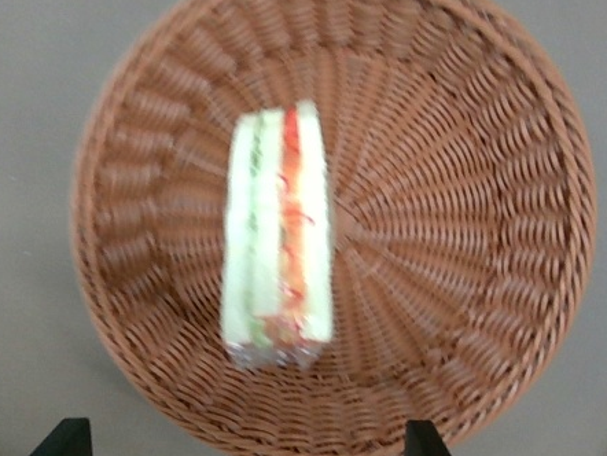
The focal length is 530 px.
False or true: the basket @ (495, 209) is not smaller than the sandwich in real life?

True.

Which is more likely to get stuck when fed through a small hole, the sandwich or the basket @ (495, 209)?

The basket.

